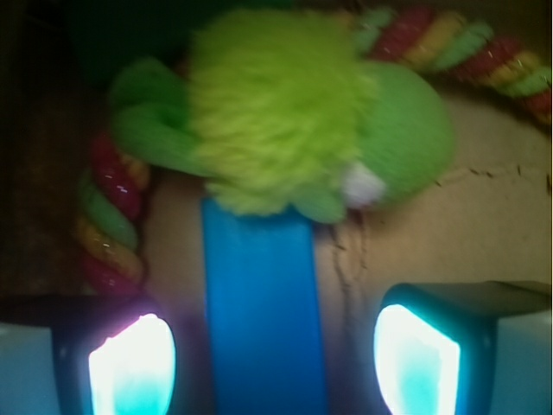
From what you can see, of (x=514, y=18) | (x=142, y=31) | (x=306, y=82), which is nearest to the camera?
(x=306, y=82)

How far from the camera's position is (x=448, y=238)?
3.91 inches

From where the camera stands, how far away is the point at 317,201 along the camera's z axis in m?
0.07

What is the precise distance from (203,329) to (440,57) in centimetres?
11.5

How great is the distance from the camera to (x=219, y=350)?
0.269 feet

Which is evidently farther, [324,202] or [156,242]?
[156,242]

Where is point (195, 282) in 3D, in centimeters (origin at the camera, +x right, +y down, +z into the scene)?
(-2.4, 2.5, 10.0)

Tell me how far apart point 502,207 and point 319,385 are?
0.09m

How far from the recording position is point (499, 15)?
0.314 feet

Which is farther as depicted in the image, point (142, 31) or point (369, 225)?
point (369, 225)

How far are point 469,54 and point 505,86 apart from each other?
0.064 ft

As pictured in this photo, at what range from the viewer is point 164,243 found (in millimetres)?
101

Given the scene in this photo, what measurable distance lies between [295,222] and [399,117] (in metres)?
0.04

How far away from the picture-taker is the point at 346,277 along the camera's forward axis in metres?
0.10

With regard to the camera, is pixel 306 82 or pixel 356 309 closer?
pixel 306 82

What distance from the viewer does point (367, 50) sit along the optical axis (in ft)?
0.25

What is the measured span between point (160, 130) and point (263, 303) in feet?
0.17

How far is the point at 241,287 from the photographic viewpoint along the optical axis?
0.269 feet

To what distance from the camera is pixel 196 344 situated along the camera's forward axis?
9.9 cm

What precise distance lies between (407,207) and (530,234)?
5.1 centimetres

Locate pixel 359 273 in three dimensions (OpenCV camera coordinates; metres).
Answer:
(0.033, 0.022, 0.097)

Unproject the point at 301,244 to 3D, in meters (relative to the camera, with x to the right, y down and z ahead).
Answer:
(0.011, 0.010, 0.082)

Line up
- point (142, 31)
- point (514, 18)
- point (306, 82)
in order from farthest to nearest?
point (514, 18) → point (142, 31) → point (306, 82)
